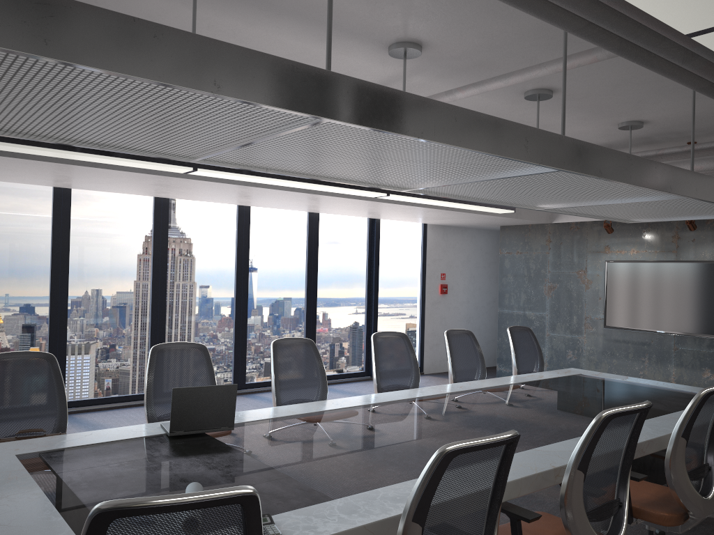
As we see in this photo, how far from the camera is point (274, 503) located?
8.18 ft

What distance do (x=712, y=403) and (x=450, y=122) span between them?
213 centimetres

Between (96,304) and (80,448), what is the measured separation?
443cm

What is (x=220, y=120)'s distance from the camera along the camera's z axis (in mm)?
2616

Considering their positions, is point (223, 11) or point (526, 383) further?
point (526, 383)

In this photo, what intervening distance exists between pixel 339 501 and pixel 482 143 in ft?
5.86

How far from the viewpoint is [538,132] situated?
3.32m

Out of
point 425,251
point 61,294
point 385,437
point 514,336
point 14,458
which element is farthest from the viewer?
point 425,251

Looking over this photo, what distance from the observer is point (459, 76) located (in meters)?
5.16

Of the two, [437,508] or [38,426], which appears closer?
[437,508]

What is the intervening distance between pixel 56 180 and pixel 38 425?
3453 millimetres

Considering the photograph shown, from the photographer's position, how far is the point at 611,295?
864 cm

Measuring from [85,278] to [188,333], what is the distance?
1.45m

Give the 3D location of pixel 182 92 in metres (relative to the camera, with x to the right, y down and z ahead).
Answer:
(-0.63, -0.63, 2.22)

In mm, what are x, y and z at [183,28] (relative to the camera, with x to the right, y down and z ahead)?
(-1209, -1659, 4297)

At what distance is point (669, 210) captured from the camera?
18.0ft

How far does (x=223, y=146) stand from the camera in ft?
10.4

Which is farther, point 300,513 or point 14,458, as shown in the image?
point 14,458

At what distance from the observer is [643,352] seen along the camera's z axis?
8389 millimetres

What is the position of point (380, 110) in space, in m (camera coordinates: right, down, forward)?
(0.10, -0.67, 2.62)

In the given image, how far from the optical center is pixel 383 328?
392 inches

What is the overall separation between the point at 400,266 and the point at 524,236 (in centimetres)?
205

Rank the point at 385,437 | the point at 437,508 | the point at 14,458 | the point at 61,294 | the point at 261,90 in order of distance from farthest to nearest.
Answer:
the point at 61,294 > the point at 385,437 > the point at 14,458 > the point at 261,90 > the point at 437,508
